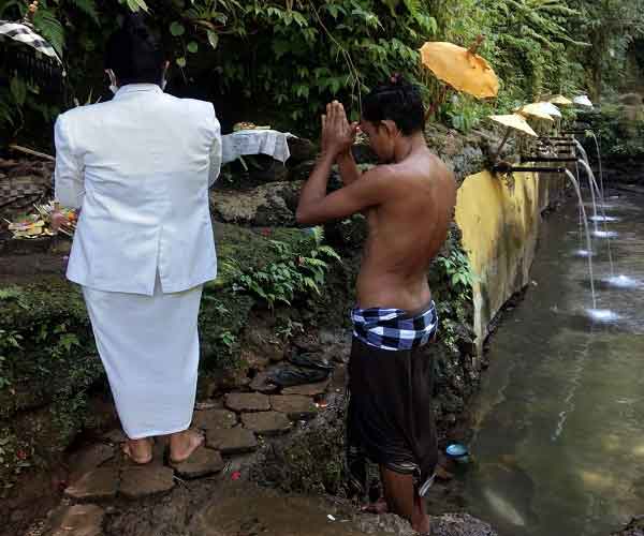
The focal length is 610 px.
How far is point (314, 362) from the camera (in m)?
4.508
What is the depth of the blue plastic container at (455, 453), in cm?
515.2
